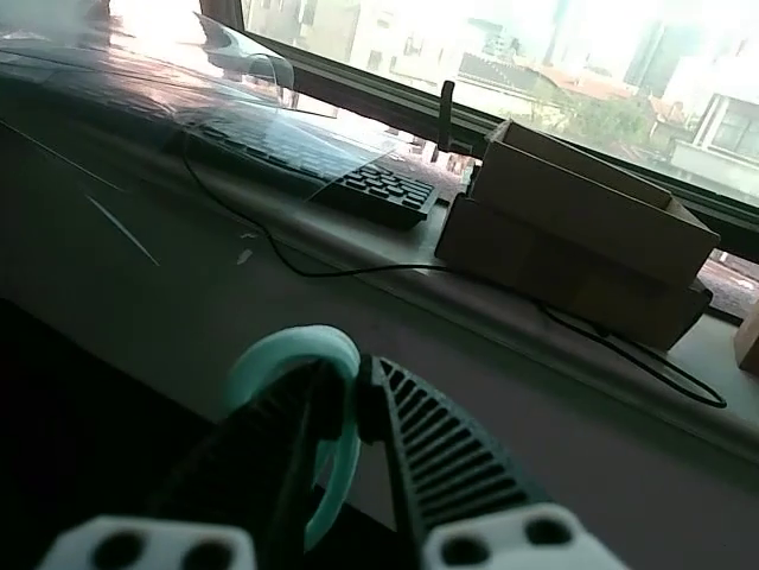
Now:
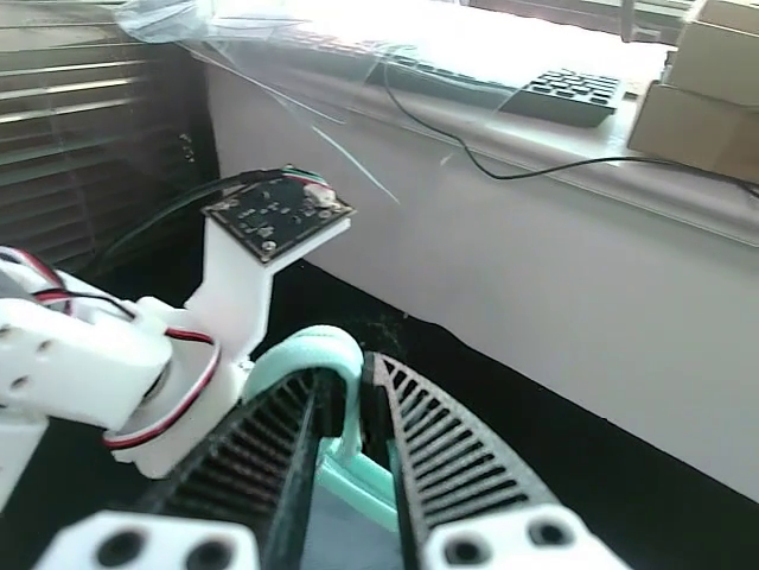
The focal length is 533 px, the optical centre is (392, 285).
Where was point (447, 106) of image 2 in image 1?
[254, 188]
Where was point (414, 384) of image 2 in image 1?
on the gripper
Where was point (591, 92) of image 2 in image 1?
[404, 194]
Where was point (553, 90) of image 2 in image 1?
[367, 188]
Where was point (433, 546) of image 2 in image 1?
on the gripper
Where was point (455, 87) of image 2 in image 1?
[265, 170]
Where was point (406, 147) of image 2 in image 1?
[205, 227]
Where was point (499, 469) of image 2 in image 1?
on the gripper
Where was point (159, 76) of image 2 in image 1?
out of view
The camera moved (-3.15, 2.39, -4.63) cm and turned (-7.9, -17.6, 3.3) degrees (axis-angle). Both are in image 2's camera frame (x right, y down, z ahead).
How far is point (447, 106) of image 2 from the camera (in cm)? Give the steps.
Same point in image 1: (254, 188)
Lens distortion: small
With the camera's turn undone = (254, 188) rotated by (7.9, 17.6, -3.3) degrees = (412, 117)
Disparity in x = 412 - 447 = -35 px
Pixels from centre = 412 - 392 = 20 px
Depth = (focal length × move right - pixels from centre × move ahead) / disparity = (533 × (-3.15) - 20 × (-4.63)) / (-35) = (-1678.95 - (-92.6)) / (-35) = -1586.35 / (-35) = 45.3 cm
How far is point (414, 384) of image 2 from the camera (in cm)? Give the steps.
Same point in image 1: it moves with the camera, so can't triangulate
Depth ≈ 12.0 cm
